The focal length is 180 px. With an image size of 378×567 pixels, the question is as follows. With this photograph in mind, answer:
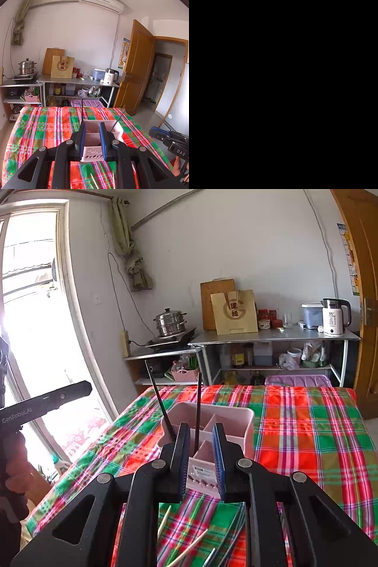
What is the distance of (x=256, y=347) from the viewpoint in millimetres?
1377

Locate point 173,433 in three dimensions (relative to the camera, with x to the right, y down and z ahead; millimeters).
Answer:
(-29, 99, 309)

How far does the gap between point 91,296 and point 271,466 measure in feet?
5.039

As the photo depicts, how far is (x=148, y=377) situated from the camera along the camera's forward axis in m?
1.646

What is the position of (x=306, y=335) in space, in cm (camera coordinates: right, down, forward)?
(73.5, -27.4, 93.0)

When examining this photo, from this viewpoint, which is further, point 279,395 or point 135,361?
point 135,361

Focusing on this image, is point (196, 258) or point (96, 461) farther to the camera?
point (196, 258)

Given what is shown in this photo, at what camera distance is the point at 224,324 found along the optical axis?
4.155 ft

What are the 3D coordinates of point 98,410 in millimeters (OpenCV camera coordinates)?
(-1170, 406, 2077)

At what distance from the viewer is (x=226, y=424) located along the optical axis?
0.303 metres

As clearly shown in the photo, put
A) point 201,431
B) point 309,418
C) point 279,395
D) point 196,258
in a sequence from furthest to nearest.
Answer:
point 196,258 > point 279,395 > point 309,418 > point 201,431

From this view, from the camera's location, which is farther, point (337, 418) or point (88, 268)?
point (88, 268)

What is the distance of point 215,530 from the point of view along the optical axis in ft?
0.682

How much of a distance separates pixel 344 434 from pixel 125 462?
538mm

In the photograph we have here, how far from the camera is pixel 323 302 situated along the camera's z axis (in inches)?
31.62

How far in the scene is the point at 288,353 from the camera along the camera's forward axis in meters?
1.301

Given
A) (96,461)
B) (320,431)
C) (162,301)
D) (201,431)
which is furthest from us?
(162,301)

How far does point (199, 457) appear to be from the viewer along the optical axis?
266 mm

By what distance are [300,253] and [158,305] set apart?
4.662 feet

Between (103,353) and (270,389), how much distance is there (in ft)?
4.192

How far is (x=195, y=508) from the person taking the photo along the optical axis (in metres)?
0.254

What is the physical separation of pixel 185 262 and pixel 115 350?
3.321ft

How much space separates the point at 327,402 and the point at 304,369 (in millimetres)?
1023
